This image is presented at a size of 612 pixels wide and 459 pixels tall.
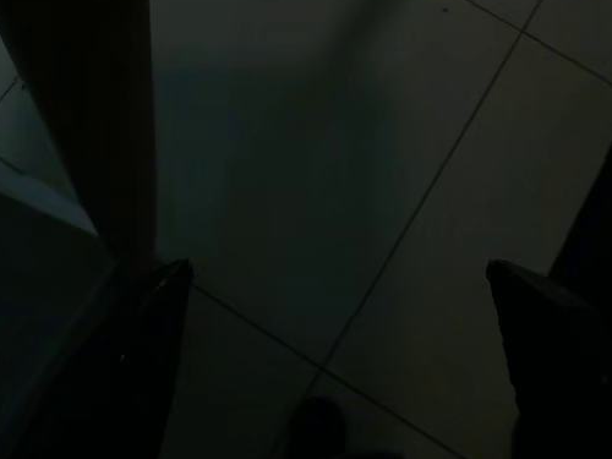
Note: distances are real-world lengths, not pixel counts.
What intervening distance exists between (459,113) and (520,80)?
4.45 inches

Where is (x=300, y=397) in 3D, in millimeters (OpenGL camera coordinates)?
(-7, -212, -637)

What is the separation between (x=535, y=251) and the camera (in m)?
0.695

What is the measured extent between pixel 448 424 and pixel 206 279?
36.2cm

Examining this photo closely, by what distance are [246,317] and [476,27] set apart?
0.550m

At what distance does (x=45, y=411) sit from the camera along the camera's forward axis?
0.070 metres

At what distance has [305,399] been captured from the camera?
0.634 m

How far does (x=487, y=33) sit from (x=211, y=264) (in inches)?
21.19

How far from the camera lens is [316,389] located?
641 millimetres

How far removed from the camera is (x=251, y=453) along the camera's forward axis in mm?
621

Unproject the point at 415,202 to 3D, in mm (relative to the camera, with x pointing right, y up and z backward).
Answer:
(153, 38, -697)

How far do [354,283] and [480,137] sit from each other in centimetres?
28.5

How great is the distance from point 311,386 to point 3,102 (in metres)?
0.582

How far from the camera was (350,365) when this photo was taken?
2.136 ft

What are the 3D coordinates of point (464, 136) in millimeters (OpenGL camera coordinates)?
(231, 135, -723)

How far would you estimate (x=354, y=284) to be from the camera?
0.667 m

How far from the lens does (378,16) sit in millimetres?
751

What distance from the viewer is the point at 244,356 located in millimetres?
641
